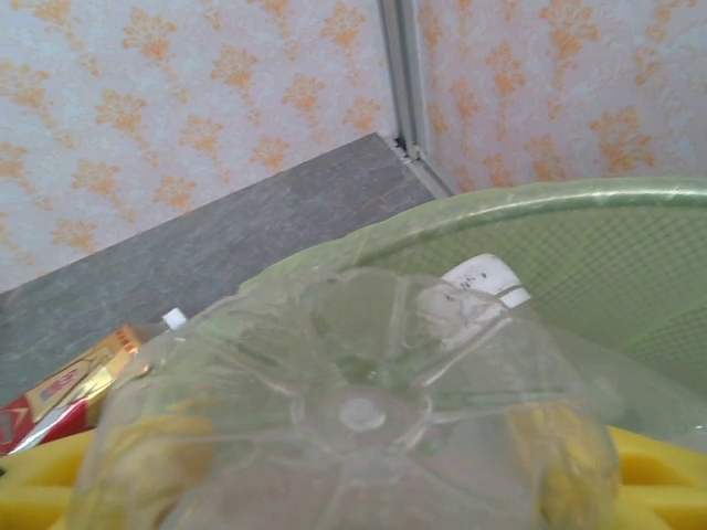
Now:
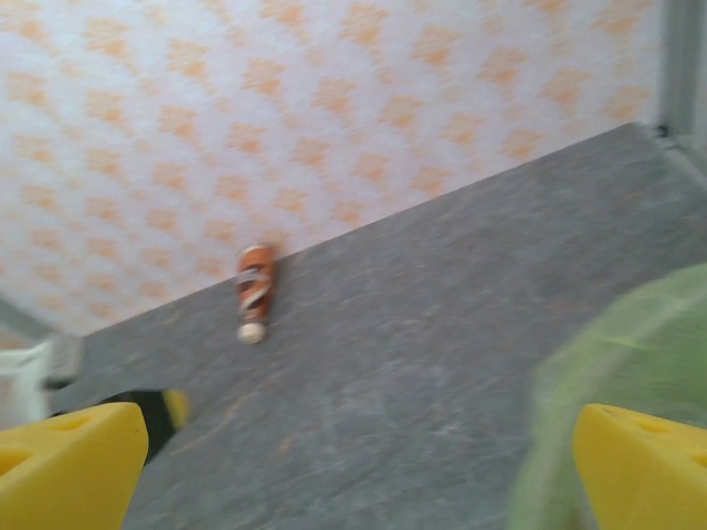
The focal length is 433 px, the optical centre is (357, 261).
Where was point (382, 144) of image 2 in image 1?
[106, 149]
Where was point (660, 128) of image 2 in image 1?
[396, 140]
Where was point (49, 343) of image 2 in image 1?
out of view
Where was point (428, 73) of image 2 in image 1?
[148, 67]
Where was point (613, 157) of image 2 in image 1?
[358, 165]
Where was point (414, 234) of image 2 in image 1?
[160, 255]
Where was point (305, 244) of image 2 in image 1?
[21, 278]
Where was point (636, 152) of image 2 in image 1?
[377, 160]
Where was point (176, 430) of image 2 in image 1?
out of view
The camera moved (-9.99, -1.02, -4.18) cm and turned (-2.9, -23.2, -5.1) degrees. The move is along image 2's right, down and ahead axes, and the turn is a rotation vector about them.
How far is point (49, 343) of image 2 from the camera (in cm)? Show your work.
Match in image 1: out of view, so can't triangulate
Depth ≈ 35.2 cm
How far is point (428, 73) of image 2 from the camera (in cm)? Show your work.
Match in image 1: (148, 67)
Lens distortion: small
With the camera's turn undone = (148, 67) rotated by (2.9, 23.2, 5.1) degrees = (352, 50)
Parallax in x = 352 - 428 = -76 px
Pixels from centre = 352 - 357 = -5 px
Depth = (focal length · move right - pixels from centre · move ahead) / parallax = (433 · (-9.99) - (-5) · (-4.18)) / (-76) = (-4325.67 - 20.9) / (-76) = -4346.57 / (-76) = 57.2 cm
